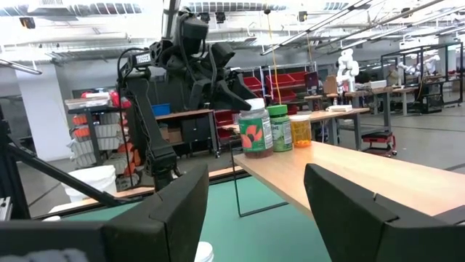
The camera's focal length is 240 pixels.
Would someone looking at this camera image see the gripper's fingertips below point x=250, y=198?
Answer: no
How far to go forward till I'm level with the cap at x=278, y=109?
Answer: about 37.8 centimeters
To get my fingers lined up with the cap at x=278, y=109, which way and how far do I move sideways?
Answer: right 8.2 centimeters
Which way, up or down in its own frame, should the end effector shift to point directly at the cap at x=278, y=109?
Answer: down
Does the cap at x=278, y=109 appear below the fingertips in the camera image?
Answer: no
